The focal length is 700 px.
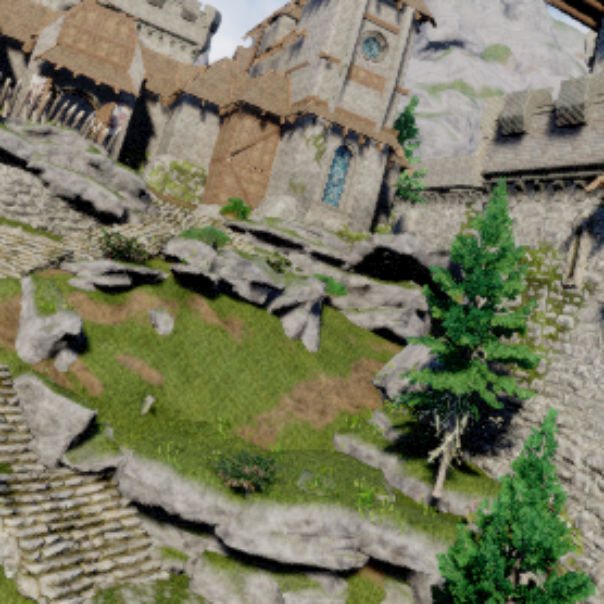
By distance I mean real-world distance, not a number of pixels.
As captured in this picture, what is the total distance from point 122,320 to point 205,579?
10.6 metres

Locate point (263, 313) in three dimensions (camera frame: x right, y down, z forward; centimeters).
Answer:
(-173, 31, 3162)

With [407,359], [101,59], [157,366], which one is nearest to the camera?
[157,366]

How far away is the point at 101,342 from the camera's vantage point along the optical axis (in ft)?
83.7

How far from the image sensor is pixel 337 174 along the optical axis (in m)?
41.5

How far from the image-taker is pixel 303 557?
19.3 metres

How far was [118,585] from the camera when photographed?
1899 cm

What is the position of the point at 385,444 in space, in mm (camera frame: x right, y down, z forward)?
(2951, 4818, 26024)

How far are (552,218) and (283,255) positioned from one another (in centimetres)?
1639

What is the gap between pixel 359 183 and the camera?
41.7 metres

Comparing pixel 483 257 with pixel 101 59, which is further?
pixel 101 59

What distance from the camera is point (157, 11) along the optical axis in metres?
55.0

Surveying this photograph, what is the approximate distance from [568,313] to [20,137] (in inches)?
964

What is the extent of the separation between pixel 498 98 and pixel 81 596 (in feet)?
78.4

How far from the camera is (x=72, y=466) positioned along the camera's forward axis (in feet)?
68.4

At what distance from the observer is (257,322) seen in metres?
30.9

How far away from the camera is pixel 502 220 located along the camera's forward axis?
78.0 feet

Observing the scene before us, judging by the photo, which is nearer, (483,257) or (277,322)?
(483,257)

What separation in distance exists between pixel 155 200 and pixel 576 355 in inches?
903

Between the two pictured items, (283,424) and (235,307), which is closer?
(283,424)

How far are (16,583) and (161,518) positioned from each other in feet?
14.5

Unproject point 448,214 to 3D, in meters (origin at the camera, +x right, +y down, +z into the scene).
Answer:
(11.27, -7.09, 53.38)

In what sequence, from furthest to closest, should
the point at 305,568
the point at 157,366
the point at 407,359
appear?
the point at 407,359 → the point at 157,366 → the point at 305,568
